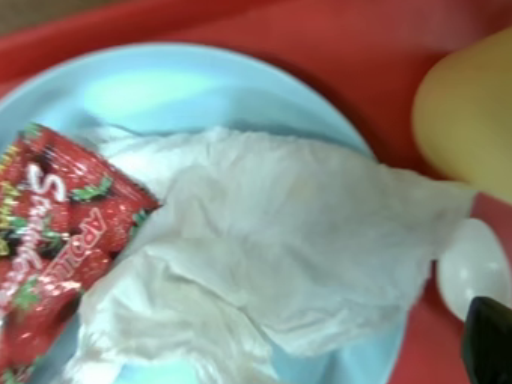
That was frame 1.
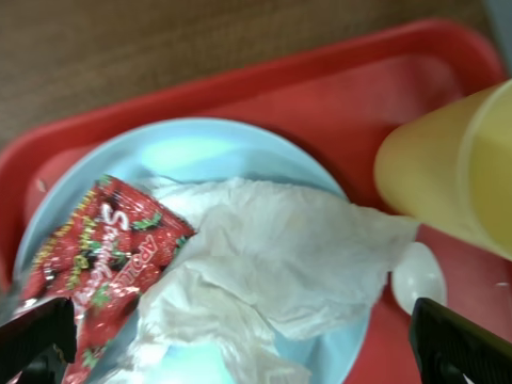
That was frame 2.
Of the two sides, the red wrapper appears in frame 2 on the left.
